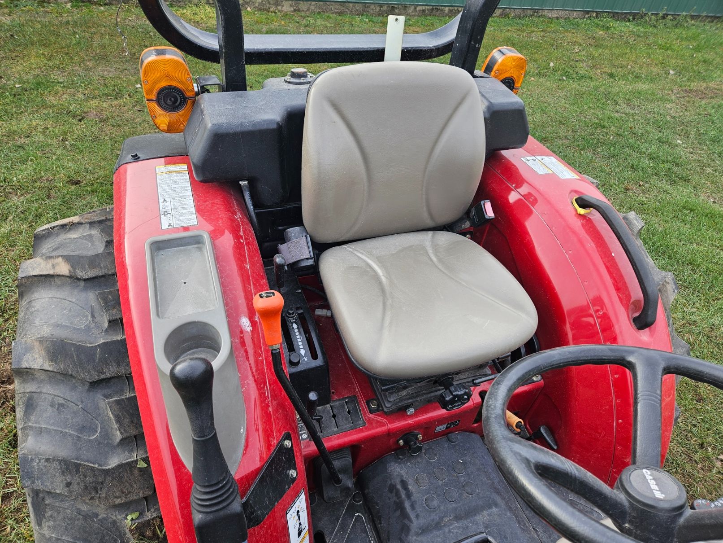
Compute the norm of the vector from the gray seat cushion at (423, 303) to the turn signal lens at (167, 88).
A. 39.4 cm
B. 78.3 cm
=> B
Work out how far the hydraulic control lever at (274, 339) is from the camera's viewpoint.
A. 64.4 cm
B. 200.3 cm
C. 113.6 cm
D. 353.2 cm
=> C
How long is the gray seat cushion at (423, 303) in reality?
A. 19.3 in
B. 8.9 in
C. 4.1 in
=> A
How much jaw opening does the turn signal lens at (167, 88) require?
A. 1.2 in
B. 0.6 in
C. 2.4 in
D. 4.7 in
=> D
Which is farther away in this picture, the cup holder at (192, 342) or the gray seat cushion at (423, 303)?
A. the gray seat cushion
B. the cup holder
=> A
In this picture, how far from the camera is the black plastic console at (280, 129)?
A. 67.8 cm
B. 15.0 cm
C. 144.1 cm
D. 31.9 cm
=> C
